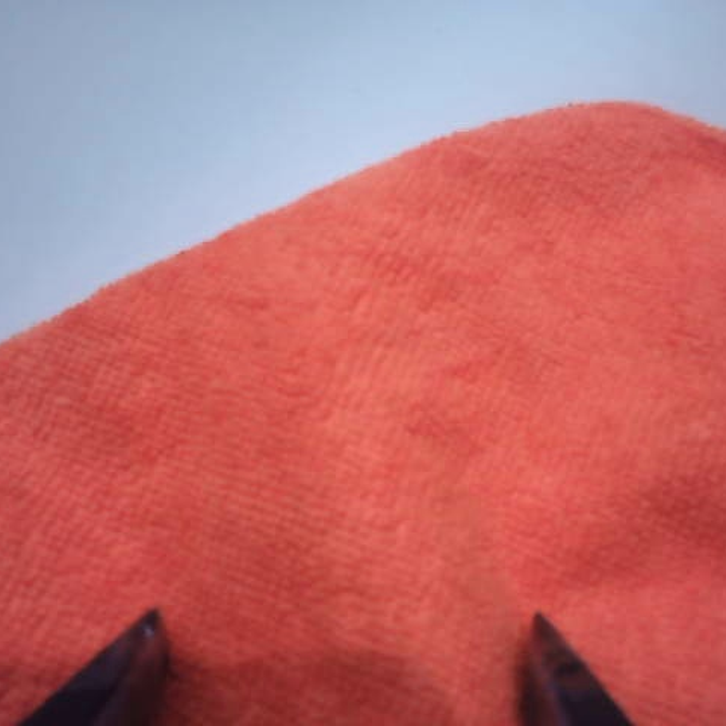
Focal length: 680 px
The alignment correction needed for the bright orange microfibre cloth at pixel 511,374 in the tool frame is 26mm to the right and 21mm up.
